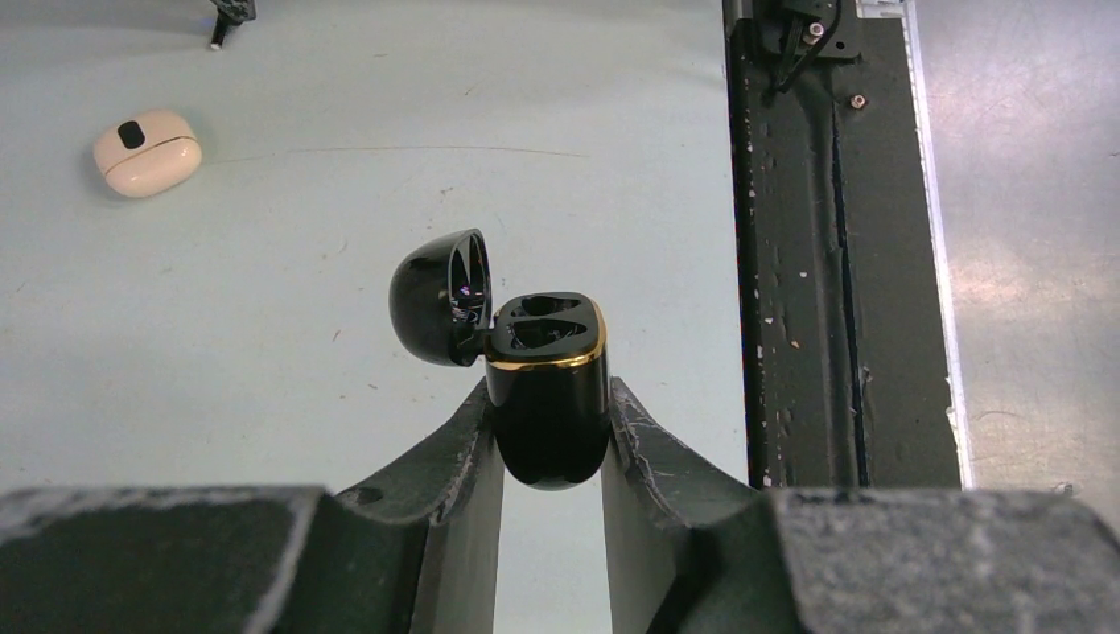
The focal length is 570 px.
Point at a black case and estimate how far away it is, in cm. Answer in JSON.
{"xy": [543, 427], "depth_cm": 9.9}
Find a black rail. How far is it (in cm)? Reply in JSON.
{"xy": [806, 266], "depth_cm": 35.7}
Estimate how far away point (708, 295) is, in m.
0.352
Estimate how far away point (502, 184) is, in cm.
35.8
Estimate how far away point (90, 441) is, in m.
0.311
